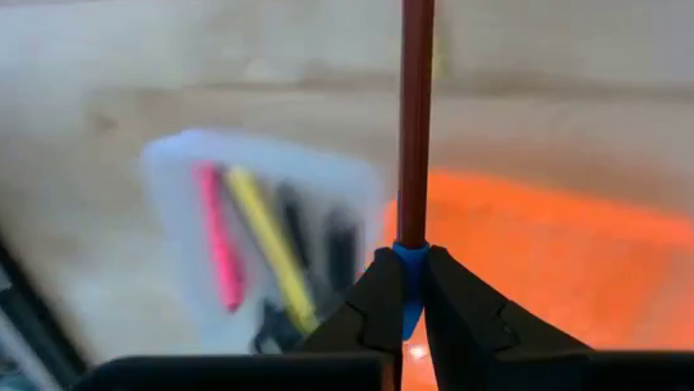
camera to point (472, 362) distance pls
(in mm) Maybe 64 millimeters.
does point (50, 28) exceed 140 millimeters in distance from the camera Yes.
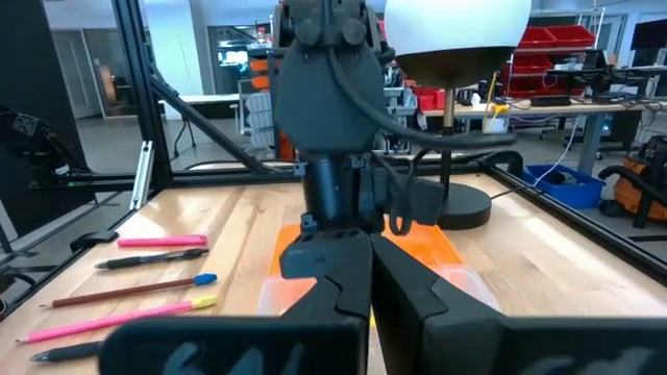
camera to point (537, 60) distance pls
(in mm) Maybe 3495 millimeters.
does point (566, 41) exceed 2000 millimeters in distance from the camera Yes.
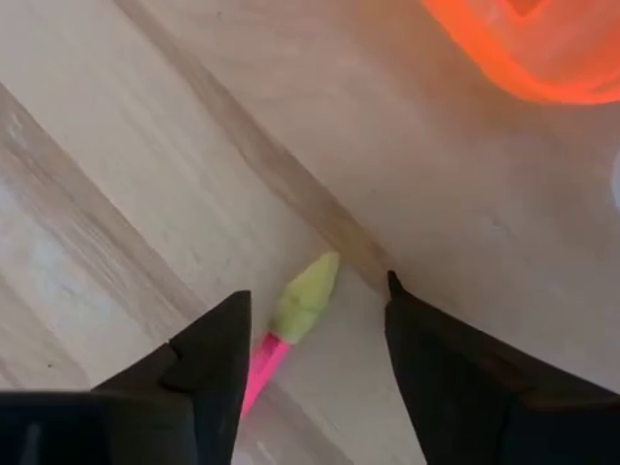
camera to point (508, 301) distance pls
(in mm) Maybe 94 millimeters.
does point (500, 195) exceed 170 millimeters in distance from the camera No.
